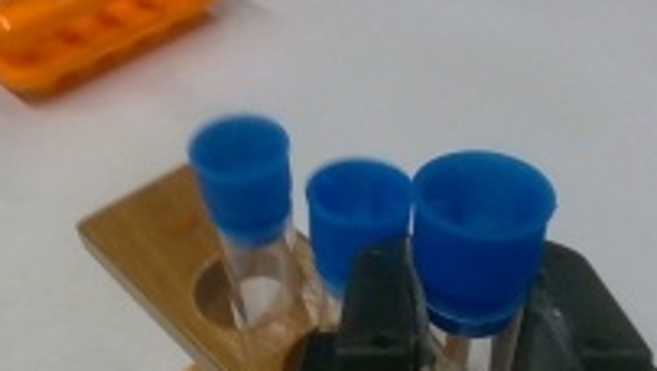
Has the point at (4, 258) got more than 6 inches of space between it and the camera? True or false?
true

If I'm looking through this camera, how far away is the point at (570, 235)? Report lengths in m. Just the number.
0.265

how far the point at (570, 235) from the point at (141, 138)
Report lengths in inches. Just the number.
7.8

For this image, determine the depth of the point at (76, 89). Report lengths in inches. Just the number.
14.8

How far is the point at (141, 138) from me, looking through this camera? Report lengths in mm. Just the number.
340

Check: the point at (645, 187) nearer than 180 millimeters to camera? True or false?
false

